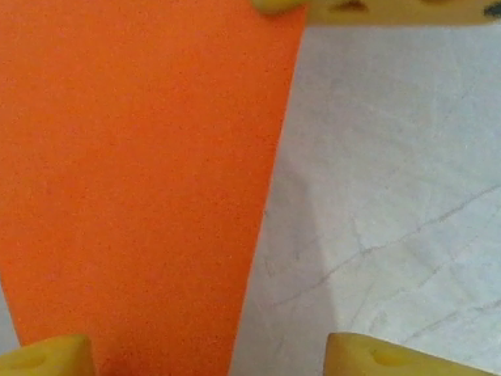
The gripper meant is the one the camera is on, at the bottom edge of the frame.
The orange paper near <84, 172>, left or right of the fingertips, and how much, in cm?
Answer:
left: 2.9
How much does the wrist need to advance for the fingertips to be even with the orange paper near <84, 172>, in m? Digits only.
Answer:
0.041
